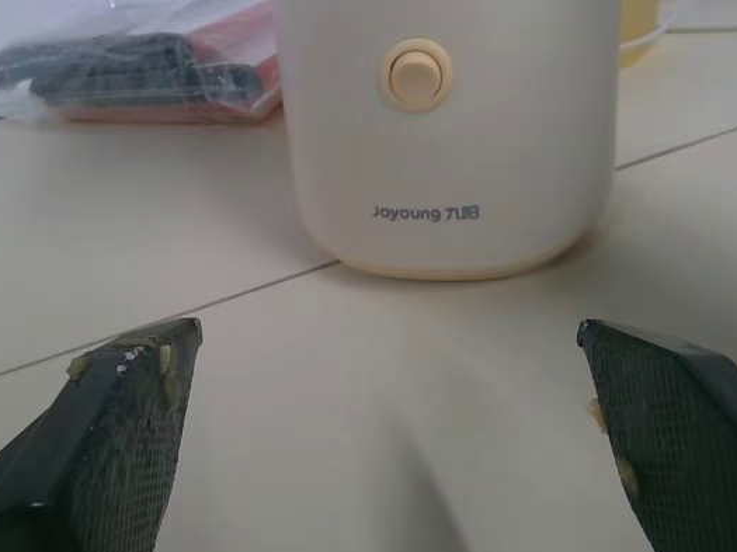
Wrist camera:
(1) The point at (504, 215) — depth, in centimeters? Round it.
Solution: It's about 20 cm away.
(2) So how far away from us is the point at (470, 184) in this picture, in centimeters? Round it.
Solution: Close to 19 cm.
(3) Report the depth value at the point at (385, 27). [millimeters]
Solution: It's 171 mm away.
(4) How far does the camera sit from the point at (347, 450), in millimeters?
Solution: Its depth is about 158 mm.
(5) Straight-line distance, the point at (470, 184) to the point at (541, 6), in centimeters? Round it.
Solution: Straight line: 6 cm.
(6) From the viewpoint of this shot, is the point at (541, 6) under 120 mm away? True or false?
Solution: false
